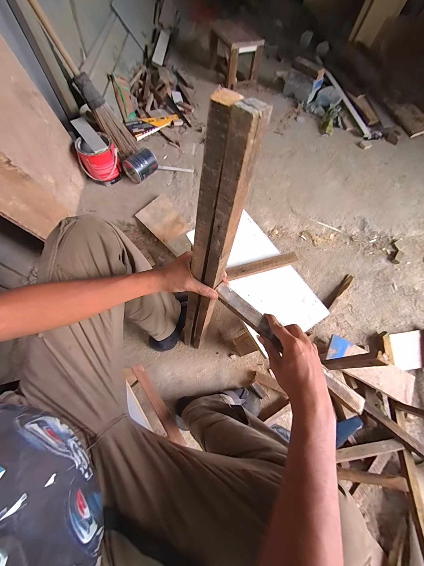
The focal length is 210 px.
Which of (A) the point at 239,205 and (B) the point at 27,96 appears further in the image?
(B) the point at 27,96

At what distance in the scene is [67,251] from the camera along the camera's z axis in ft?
1.233

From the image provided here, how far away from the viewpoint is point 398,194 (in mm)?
1080

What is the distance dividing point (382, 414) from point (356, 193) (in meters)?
0.979

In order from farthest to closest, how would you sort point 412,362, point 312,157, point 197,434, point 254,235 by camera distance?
point 312,157 → point 412,362 → point 254,235 → point 197,434

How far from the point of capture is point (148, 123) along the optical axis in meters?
1.163

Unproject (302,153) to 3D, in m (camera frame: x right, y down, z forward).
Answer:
(0.512, -0.732, 1.182)

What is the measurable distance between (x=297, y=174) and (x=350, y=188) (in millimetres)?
275

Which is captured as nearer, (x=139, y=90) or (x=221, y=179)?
(x=221, y=179)

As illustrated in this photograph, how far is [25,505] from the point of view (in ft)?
0.698

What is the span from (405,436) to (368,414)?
4.26 inches

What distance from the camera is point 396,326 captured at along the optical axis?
0.839m

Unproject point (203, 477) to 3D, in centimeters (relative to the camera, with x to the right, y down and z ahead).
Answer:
(-1.2, 29.1, 31.4)

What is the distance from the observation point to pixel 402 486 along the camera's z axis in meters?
0.565

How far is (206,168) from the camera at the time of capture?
8.64 inches

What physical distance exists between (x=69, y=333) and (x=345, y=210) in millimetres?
1184

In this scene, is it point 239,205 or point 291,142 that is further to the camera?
point 291,142

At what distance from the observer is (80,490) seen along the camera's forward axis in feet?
0.897

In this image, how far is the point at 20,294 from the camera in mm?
304

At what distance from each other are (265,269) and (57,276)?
19.01 inches

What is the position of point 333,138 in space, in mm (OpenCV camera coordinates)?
(712, -848, 1231)

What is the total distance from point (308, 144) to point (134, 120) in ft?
3.263

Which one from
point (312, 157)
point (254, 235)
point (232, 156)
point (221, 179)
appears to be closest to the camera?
point (232, 156)
